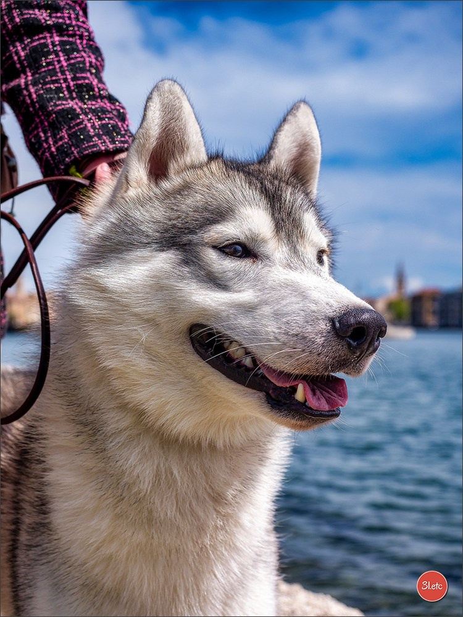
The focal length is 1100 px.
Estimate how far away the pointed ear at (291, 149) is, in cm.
104.0
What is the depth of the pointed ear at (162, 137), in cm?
95.5
